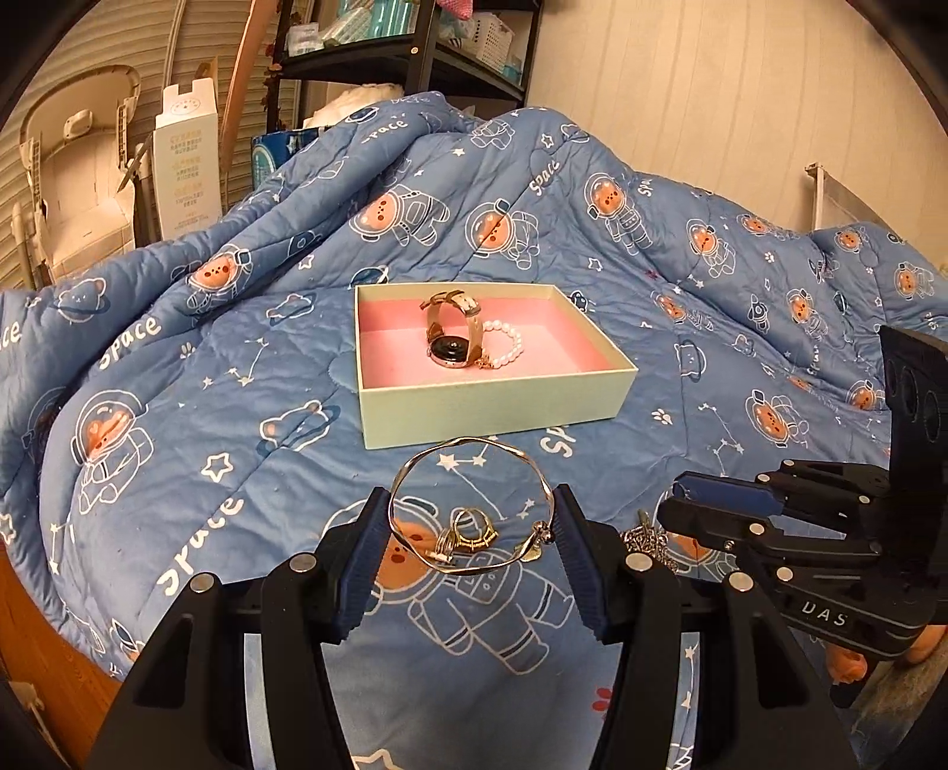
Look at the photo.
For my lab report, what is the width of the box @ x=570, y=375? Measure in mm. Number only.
217
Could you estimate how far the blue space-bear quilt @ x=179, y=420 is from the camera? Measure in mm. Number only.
197
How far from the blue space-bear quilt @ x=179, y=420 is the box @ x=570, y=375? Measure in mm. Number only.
279
